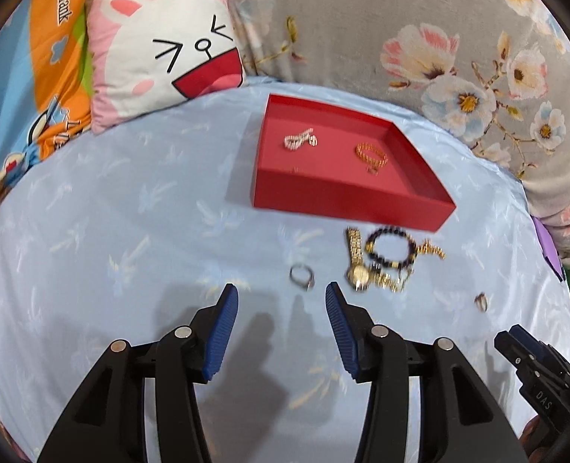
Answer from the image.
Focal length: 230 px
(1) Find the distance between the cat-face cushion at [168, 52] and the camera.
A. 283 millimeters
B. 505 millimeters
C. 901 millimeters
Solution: A
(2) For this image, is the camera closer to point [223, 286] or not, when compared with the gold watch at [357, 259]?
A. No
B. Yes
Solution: B
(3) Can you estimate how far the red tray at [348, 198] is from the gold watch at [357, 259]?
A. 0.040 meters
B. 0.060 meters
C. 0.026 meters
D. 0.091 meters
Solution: B
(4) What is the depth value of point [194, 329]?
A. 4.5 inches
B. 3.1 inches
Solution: B
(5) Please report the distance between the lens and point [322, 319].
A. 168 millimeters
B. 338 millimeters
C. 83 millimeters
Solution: A
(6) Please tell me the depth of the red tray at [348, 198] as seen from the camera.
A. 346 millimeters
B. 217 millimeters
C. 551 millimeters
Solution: B
